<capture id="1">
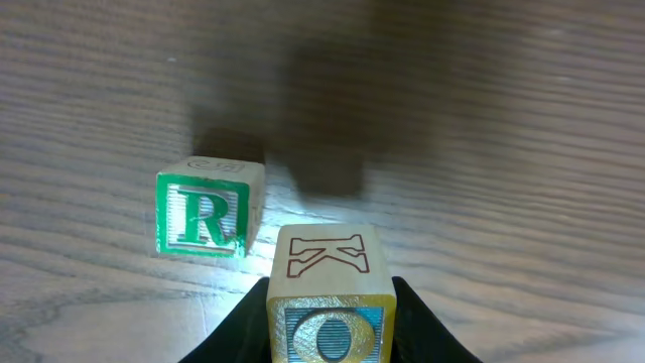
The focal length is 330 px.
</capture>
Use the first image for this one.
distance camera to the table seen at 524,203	14.0 centimetres.
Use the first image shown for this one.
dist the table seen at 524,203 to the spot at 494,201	1.3 centimetres.
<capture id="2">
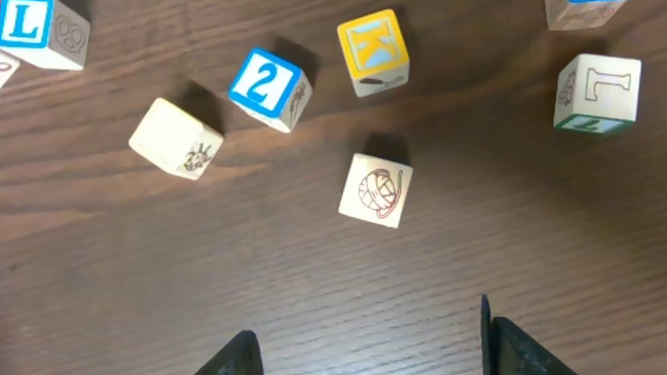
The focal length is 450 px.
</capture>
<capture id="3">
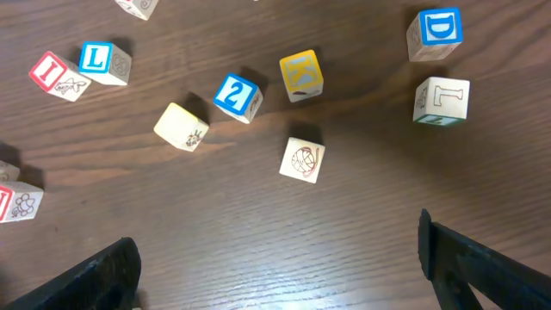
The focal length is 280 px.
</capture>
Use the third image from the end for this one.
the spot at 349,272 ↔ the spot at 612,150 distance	13.1 centimetres.
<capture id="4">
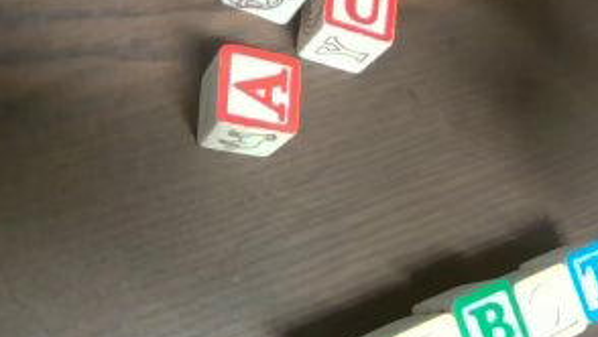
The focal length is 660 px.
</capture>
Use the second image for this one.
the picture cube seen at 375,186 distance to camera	21.8 centimetres.
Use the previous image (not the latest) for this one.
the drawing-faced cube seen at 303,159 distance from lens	22.2 centimetres.
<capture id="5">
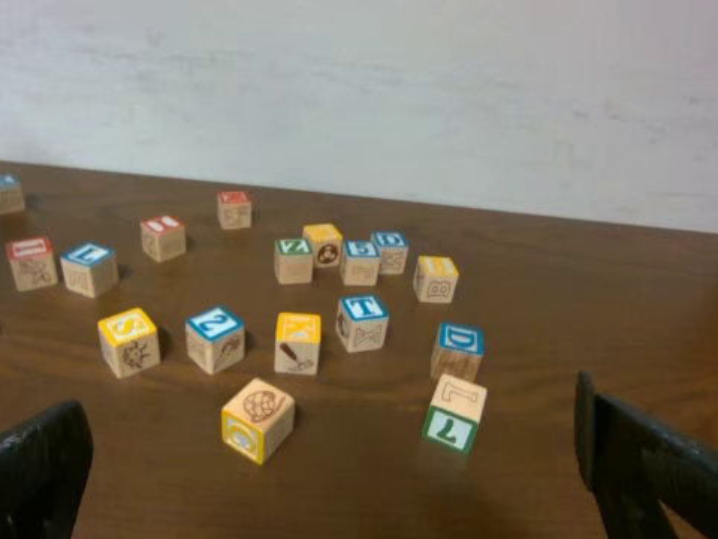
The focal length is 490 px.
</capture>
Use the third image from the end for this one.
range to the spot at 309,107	25.8 centimetres.
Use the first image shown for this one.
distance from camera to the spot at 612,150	13.5 centimetres.
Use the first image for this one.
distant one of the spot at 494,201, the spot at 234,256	The spot at 494,201.
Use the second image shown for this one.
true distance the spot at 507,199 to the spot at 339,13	14.3 centimetres.
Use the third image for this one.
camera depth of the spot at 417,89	24.0 centimetres.
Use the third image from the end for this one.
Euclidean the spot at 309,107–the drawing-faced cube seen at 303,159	6.0 centimetres.
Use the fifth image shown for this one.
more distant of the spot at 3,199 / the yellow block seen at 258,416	The spot at 3,199.
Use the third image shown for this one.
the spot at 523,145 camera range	23.4 centimetres.
